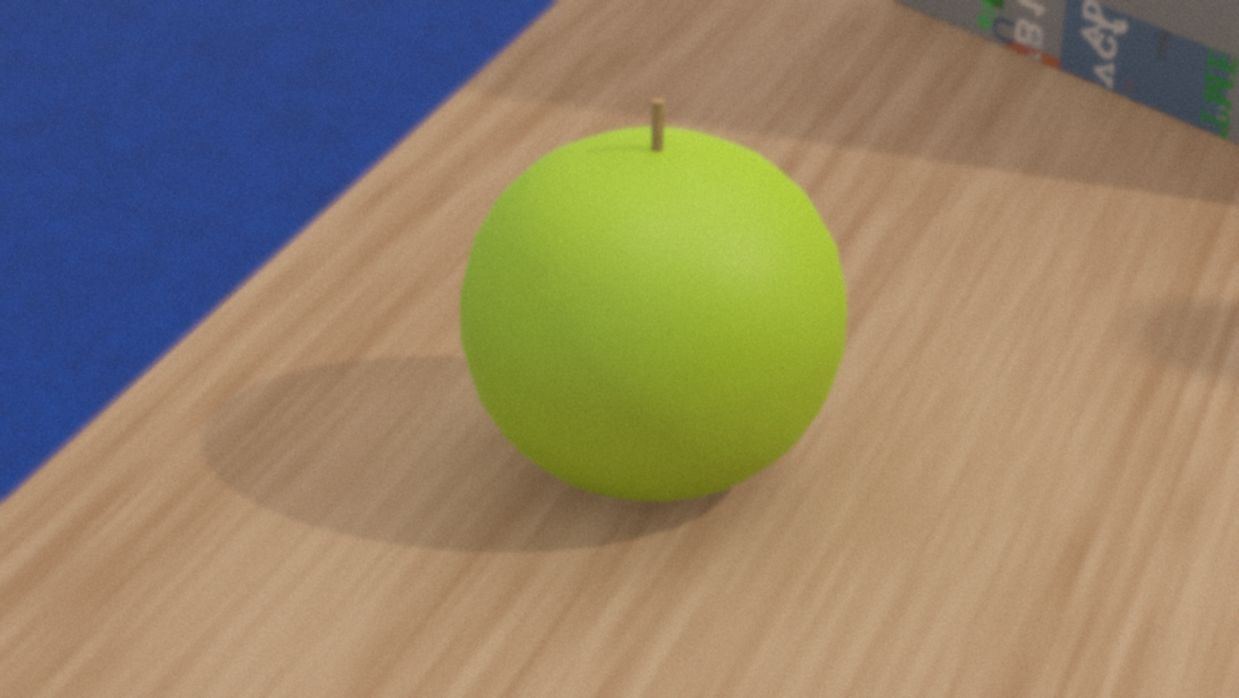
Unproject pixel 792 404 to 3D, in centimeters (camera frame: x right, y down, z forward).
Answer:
(3.3, 1.1, 52.8)

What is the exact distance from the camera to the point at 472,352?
0.537m

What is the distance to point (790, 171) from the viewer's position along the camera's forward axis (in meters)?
0.699

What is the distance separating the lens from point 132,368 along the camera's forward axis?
2.552 metres

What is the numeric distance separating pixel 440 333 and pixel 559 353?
0.105m

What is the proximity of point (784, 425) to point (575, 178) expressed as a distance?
6.2cm

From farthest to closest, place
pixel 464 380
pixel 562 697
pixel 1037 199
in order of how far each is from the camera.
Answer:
pixel 1037 199 > pixel 464 380 > pixel 562 697

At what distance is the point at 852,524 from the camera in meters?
0.548

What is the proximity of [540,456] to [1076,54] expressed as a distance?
0.278 metres

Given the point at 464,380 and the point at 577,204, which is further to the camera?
the point at 464,380

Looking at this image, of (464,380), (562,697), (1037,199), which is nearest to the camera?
(562,697)

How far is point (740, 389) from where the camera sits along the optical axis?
0.518 metres

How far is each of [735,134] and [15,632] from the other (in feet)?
0.903

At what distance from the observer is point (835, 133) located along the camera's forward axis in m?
0.720

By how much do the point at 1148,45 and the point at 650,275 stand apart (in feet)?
0.872

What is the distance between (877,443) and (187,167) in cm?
243.9

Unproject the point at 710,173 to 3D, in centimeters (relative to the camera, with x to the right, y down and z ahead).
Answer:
(1.7, -3.4, 52.7)

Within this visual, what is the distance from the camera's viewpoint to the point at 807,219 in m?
0.534

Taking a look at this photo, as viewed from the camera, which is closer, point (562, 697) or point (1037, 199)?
point (562, 697)

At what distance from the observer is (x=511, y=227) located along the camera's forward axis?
52.9 centimetres

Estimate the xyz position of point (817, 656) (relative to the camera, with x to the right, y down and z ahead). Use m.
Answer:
(0.036, 0.056, 0.506)

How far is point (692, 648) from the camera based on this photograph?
20.01 inches
